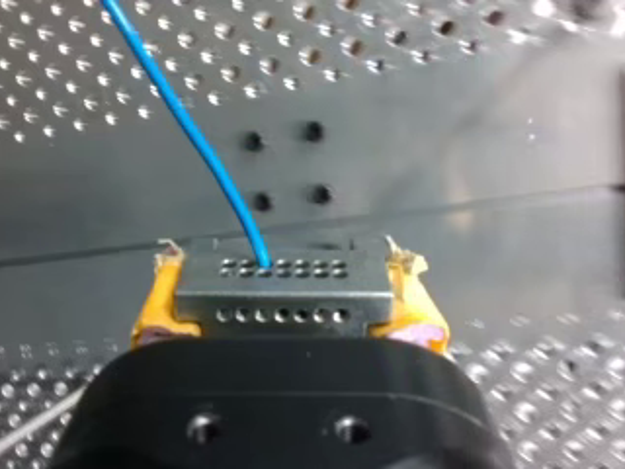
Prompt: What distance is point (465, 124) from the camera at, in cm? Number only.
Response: 26.6

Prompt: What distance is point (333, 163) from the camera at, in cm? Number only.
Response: 28.3

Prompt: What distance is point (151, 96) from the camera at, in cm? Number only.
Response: 29.9

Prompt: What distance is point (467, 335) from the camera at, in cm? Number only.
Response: 28.2

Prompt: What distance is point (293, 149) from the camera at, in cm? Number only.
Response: 28.6

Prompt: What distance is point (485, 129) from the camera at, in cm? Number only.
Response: 26.4

